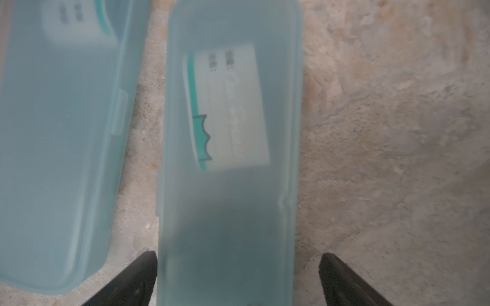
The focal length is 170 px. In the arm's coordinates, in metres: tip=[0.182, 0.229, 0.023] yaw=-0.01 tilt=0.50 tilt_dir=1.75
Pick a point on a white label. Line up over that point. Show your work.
White label: at (208, 69)
Where the gripper would land: (242, 244)
Gap right in the image ~ -0.019 m
Gap up in the image ~ 0.099 m
Image right, in the arm's axes = (cos(yaw), sin(yaw)) = (cos(-0.01), sin(-0.01)) = (1.000, -0.010)
Image up, in the arm's axes = (-sin(yaw), cos(yaw)) = (0.010, 1.000)
Move = gap right * image right + gap up * image up = -0.019 * (1.000, -0.010) + 0.099 * (0.010, 1.000) = (-0.018, 0.099) m
Target = tip + move = (0.182, 0.229) + (-0.018, 0.099) = (0.164, 0.328) m
Length of the move = sqrt((-0.018)**2 + 0.099**2) = 0.101 m
Lined up before the move (within 0.02 m)? 0.101 >= 0.02, so no
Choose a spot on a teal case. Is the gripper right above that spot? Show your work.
Teal case: at (72, 53)
Where the gripper would land: (242, 244)
Gap right in the image ~ -0.102 m
Gap up in the image ~ 0.110 m
Image right, in the arm's axes = (cos(yaw), sin(yaw)) = (cos(-0.01), sin(-0.01)) = (1.000, -0.010)
Image up, in the arm's axes = (-sin(yaw), cos(yaw)) = (0.010, 1.000)
Move = gap right * image right + gap up * image up = -0.102 * (1.000, -0.010) + 0.110 * (0.010, 1.000) = (-0.101, 0.111) m
Target = tip + move = (0.182, 0.229) + (-0.101, 0.111) = (0.081, 0.340) m
Length of the move = sqrt((-0.101)**2 + 0.111**2) = 0.150 m
Lined up (within 0.02 m)? 0.150 >= 0.02, so no
